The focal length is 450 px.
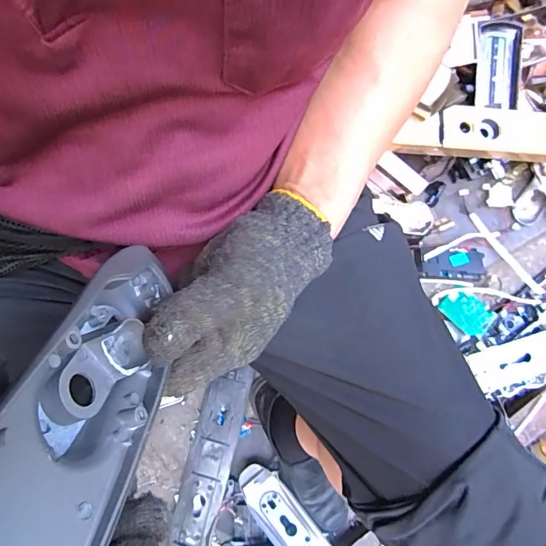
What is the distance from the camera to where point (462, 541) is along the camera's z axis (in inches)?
11.52

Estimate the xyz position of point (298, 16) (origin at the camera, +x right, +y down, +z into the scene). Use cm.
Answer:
(1.0, -11.6, 20.8)

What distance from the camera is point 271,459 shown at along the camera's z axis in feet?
2.431

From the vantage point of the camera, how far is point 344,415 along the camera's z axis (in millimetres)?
343

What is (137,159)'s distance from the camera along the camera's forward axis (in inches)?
10.68

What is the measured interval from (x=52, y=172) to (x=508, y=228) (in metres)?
0.841

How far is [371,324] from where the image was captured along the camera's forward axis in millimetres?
353

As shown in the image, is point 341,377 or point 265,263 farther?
point 341,377

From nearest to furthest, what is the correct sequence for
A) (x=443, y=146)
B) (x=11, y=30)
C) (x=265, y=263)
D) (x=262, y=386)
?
(x=11, y=30), (x=265, y=263), (x=262, y=386), (x=443, y=146)

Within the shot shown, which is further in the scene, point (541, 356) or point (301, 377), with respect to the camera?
point (541, 356)

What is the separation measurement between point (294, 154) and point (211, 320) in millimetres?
135

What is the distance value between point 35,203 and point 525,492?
374 millimetres

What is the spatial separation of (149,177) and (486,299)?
0.753 m

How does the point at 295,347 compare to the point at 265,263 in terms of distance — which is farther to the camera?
the point at 295,347

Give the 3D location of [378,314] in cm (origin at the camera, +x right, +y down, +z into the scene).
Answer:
(8.0, 3.3, 35.6)

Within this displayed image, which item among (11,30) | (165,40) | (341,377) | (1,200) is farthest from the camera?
(341,377)

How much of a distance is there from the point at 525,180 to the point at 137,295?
2.795 ft

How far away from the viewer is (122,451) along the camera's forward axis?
19.2 cm

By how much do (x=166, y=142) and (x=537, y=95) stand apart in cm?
92.6

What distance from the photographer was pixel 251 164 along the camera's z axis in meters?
0.294

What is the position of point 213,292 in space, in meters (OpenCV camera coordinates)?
(-0.033, 0.011, 0.234)

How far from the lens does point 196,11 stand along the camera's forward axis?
0.655 feet

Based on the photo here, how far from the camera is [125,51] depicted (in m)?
0.209
